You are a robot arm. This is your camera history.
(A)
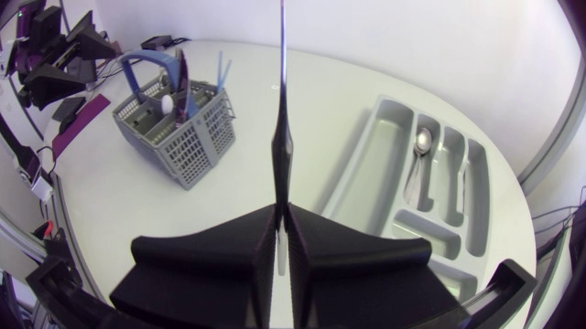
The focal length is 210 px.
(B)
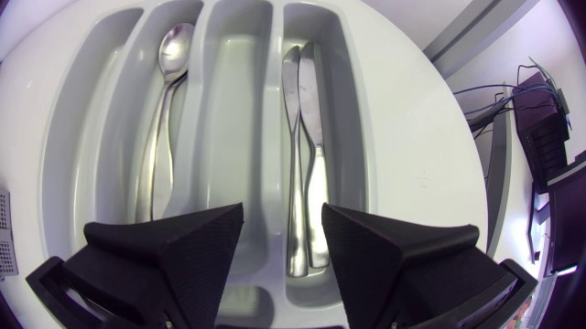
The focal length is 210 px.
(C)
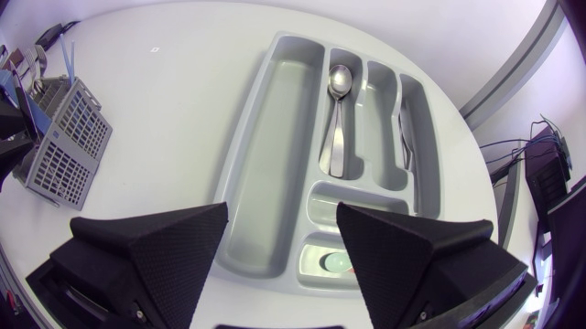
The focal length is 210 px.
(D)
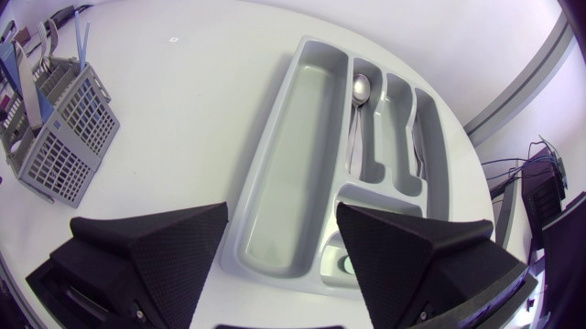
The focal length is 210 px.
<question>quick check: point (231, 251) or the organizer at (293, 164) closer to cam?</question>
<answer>Point (231, 251).</answer>
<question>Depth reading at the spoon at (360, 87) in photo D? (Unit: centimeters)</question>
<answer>Approx. 32.7 cm.</answer>
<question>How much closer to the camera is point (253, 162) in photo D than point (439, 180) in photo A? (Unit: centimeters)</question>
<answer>11.4 cm.</answer>
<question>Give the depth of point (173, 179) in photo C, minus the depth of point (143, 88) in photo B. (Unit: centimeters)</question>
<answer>7.5 cm.</answer>
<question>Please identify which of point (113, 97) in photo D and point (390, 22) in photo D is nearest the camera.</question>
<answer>Point (113, 97) in photo D.</answer>
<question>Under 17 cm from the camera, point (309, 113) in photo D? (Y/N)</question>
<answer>N.</answer>
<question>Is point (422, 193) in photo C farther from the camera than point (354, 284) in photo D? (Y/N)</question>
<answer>Y.</answer>
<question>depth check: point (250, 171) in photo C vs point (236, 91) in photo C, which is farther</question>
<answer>Point (236, 91) in photo C.</answer>
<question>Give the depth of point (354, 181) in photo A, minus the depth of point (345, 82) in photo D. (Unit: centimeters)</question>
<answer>5.0 cm.</answer>
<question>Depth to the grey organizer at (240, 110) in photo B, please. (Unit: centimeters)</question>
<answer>Approx. 18.1 cm.</answer>
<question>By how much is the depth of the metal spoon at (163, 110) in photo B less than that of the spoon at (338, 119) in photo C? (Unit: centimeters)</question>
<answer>13.8 cm.</answer>
